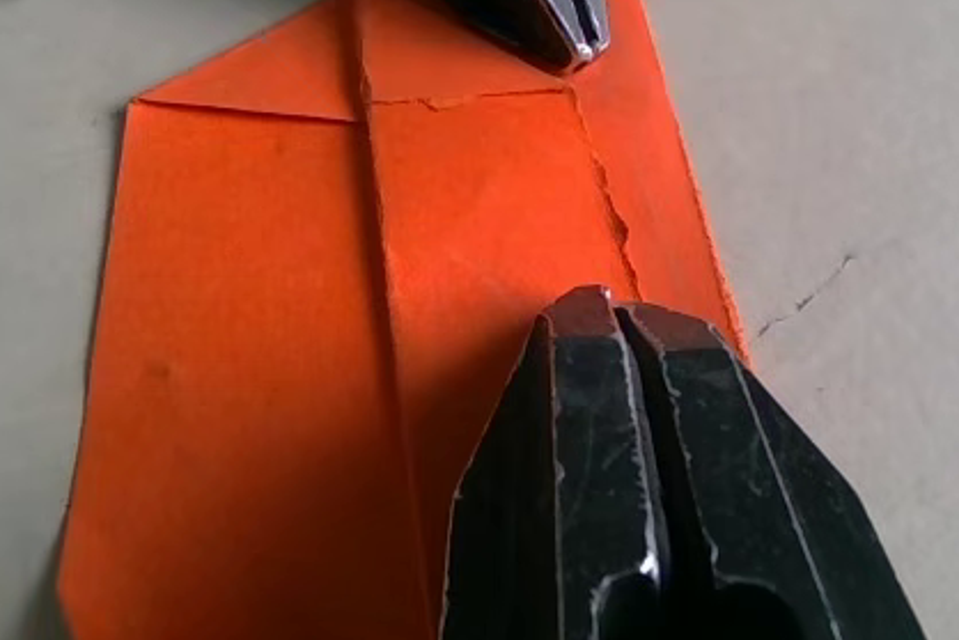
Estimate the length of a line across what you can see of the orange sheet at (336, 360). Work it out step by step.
True span: about 8.4 cm
Endpoints: (69, 516), (684, 159)
Span in the image = sqrt((684 - 69)^2 + (516 - 159)^2) = 711 px
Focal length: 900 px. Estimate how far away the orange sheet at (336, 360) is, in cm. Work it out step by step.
Distance from the camera = focal length * true span / span in the image = 900 * 8.4 / 711 = 10.6 cm
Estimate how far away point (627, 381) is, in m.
0.08
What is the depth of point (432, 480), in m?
0.10
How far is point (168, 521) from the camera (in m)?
0.09
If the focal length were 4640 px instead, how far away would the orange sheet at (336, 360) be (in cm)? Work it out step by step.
Distance from the camera = focal length * true span / span in the image = 4640 * 8.4 / 711 = 54.8 cm
